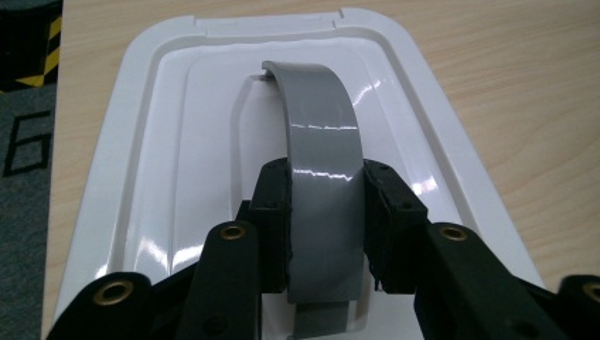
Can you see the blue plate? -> No
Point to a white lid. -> 176,142
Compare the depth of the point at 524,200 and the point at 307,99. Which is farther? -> point at 524,200
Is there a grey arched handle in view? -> Yes
